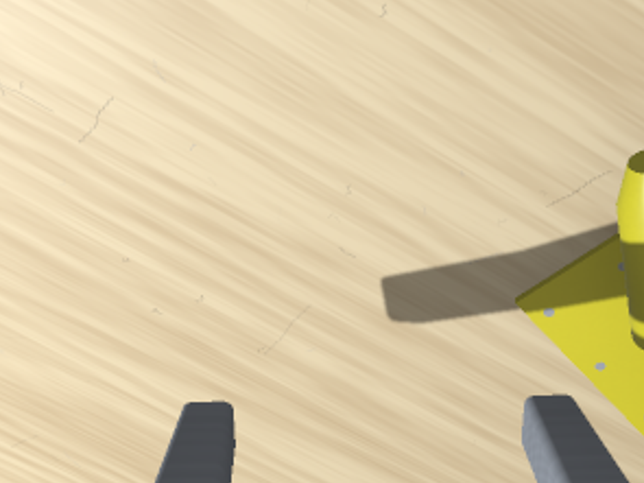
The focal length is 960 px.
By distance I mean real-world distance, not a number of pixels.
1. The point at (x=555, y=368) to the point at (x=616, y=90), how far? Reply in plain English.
approx 5.5 centimeters
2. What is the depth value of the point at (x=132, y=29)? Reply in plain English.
About 15.5 centimeters from the camera.
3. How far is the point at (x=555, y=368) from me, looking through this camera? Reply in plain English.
Its depth is about 17.8 centimeters.
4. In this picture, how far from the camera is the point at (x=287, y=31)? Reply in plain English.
15.1 centimeters or so.
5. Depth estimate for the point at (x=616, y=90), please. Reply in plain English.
14.9 centimeters or so.
